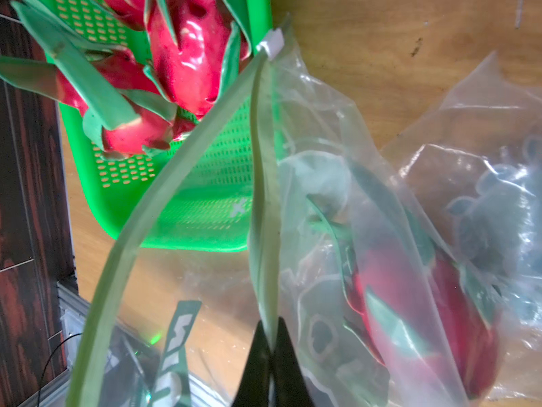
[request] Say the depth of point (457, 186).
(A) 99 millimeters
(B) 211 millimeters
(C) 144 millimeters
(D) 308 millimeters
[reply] (B) 211 millimeters
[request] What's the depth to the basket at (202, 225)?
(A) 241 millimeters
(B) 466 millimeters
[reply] (A) 241 millimeters
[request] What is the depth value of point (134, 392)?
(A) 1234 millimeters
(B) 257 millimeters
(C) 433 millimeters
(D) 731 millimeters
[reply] (C) 433 millimeters
